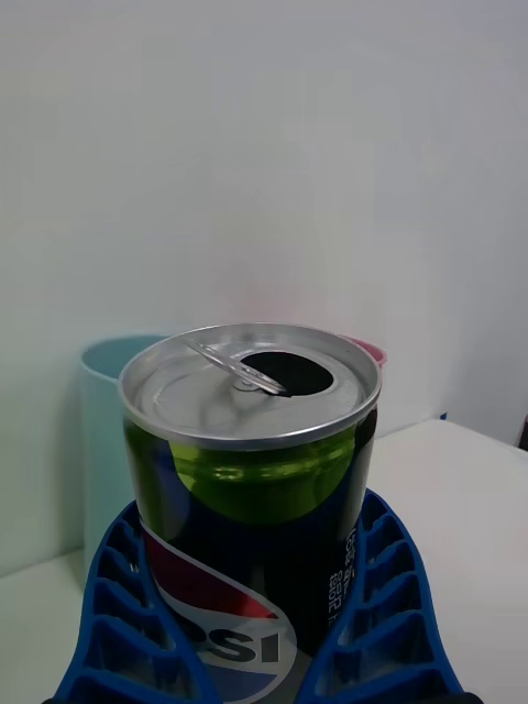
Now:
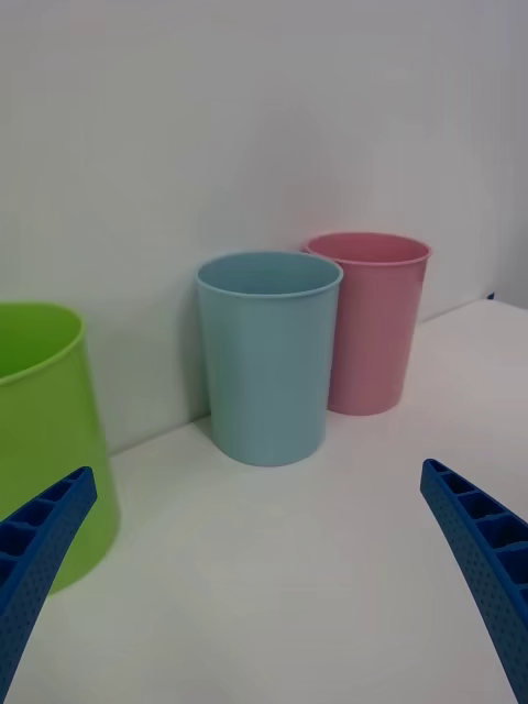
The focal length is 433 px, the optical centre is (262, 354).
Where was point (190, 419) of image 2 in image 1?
[61, 551]
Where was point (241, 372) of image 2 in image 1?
[124, 493]
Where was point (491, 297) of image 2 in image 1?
[443, 417]
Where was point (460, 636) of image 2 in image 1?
out of view
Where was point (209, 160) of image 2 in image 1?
[125, 217]
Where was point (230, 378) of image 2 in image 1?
[108, 501]
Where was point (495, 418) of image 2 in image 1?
[460, 571]
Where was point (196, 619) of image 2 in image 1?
out of view
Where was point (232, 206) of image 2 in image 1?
[150, 276]
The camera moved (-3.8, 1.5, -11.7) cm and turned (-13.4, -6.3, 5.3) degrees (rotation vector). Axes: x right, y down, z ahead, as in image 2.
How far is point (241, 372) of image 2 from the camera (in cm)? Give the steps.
Same point in image 1: (124, 493)
Lens distortion: small
Without the rotation = (124, 493) rotated by (13.4, 6.3, -5.3) degrees = (188, 394)
Disparity in x = 188 - 241 = -53 px
Pixels from centre = 188 - 262 = -74 px
Depth = (focal length * move right - pixels from centre * move ahead) / disparity = (433 * (-3.8) - (-74) * (-11.7)) / (-53) = (-1645.4 - 865.8) / (-53) = -2511.2 / (-53) = 47.4 cm
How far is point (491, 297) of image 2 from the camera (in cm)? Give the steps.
Same point in image 1: (443, 417)
Lens distortion: small
Without the rotation = (443, 417) rotated by (13.4, 6.3, -5.3) degrees = (502, 296)
Disparity in x = 502 - 491 = 11 px
Pixels from centre = 502 - 262 = 240 px
Depth = (focal length * move right - pixels from centre * move ahead) / disparity = (433 * (-3.8) - 240 * (-11.7)) / 11 = (-1645.4 - (-2808)) / 11 = 1162.6 / 11 = 105.7 cm
